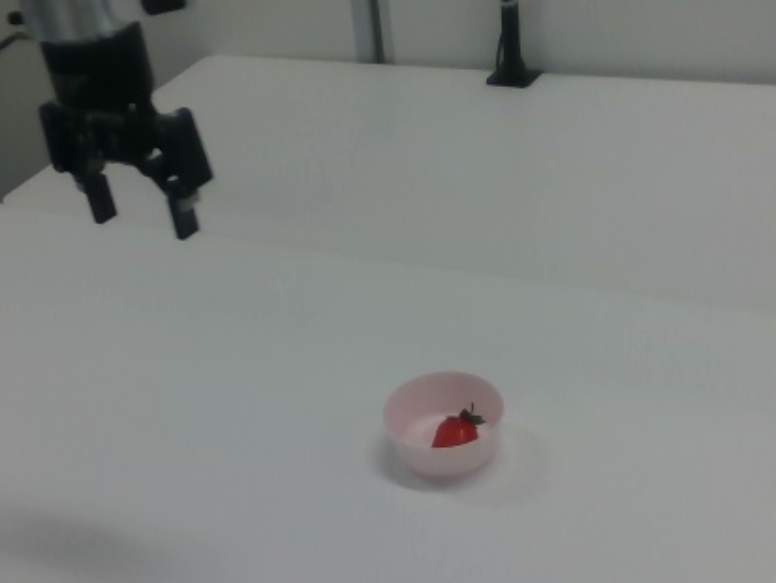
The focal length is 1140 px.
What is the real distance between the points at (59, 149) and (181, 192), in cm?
12.3
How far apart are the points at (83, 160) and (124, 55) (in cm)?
11.0
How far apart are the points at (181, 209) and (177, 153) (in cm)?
5.5
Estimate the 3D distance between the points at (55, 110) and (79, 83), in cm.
8.6
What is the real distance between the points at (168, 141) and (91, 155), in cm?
8.6
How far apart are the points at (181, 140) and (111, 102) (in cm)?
5.7
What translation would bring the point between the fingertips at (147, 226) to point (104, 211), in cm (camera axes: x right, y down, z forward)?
-3.9, -1.4, 1.7
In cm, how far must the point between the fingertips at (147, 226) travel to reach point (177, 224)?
5.1
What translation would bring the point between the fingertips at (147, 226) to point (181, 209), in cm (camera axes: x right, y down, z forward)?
3.4, -1.0, -4.6
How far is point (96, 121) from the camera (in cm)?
87.6
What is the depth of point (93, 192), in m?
0.93
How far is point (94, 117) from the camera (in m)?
0.88
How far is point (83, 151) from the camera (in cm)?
89.5
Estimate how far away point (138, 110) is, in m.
0.85
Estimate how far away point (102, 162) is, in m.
0.93
